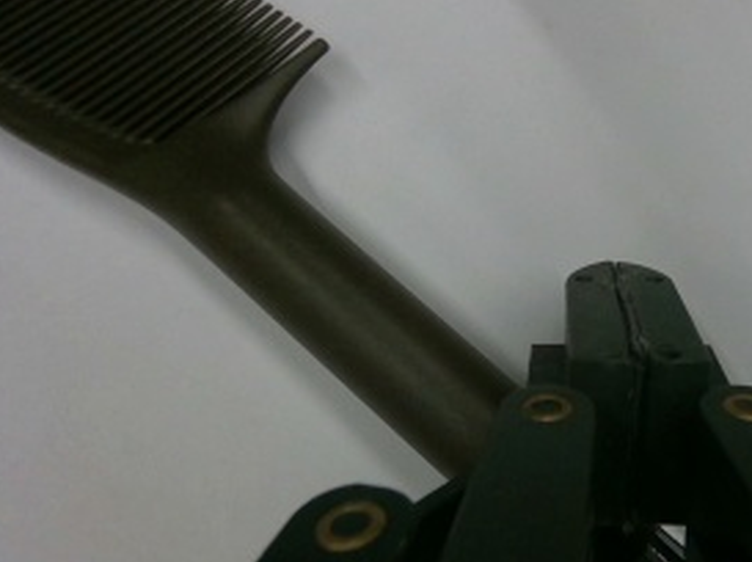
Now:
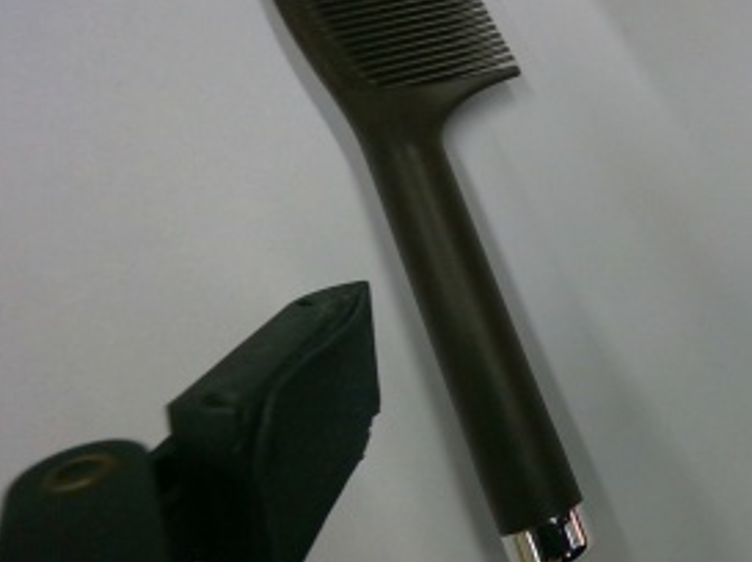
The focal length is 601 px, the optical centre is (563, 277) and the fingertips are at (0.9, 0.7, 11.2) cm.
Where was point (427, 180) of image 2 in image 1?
[280, 228]
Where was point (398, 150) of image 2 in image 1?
[213, 210]
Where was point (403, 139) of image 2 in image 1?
[211, 193]
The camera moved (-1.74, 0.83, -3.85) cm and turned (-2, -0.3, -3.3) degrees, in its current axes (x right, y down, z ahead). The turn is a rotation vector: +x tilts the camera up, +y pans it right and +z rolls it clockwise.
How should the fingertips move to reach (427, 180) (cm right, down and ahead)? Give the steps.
In image 1: (280, 228)
Lens distortion: small
With the camera's turn undone = (280, 228) rotated by (2, 0.3, 3.3) degrees = (287, 191)
Parallax in x = 287 - 427 = -140 px
Pixels from centre = 287 - 563 = -276 px
Depth = (focal length · move right - pixels from centre · move ahead) / parallax = (601 · (-1.74) - (-276) · (-3.85)) / (-140) = (-1045.74 - 1062.6) / (-140) = -2108.34 / (-140) = 15.1 cm
Right of the camera = (x - centre x) · depth / focal length = (427 - 563) · 15.1 / 601 = -3.4 cm
Down from the camera = (y - centre y) · depth / focal length = (180 - 277) · 15.1 / 601 = -2.4 cm
Offset = (right, down, depth) - fingertips = (-3.4, -2.4, 15.1) - (0.9, 0.7, 11.2) = (-4.3, -3.1, 3.9) cm
Is that point where the fingertips would close? no
